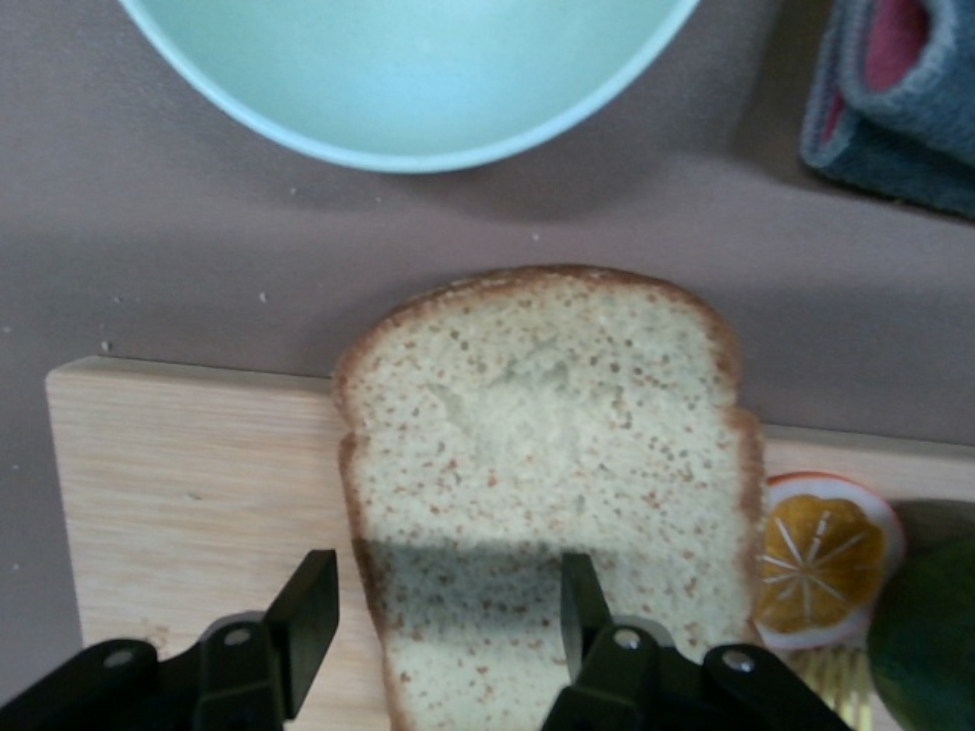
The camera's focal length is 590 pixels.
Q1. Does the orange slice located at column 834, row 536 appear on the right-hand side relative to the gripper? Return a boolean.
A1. True

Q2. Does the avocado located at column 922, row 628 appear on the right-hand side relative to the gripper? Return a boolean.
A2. True

